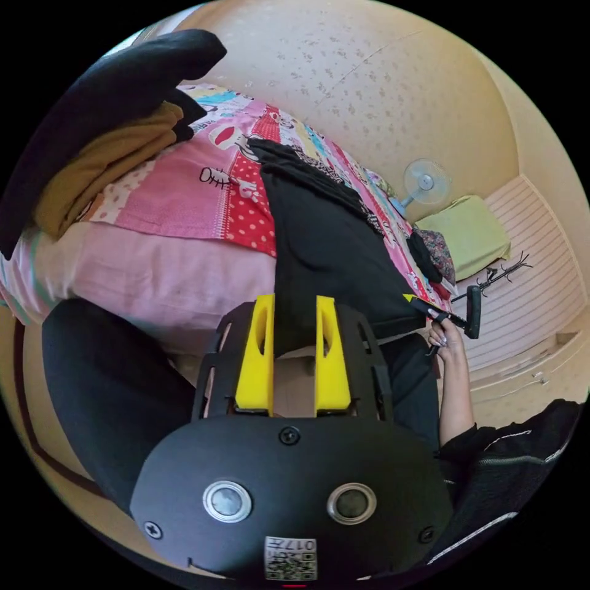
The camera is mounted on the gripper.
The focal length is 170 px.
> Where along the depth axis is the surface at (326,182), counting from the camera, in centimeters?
about 40.0 cm
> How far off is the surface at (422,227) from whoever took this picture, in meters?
about 1.937 m
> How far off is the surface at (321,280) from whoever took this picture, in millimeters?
about 245 mm
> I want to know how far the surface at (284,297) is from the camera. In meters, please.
about 0.200 m
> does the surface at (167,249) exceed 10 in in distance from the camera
no
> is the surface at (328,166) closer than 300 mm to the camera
no
